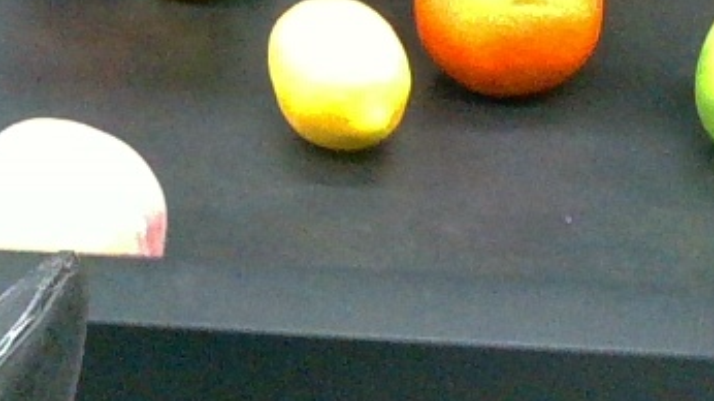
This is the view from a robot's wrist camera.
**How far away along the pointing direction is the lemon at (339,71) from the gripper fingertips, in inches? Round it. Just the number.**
10

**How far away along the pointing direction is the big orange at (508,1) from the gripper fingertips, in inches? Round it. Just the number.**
12

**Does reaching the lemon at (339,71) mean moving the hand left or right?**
left

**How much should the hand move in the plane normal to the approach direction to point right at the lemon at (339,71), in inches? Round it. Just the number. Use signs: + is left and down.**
1, 4

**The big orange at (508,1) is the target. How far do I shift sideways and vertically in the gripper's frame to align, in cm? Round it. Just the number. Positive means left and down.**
-7, 9

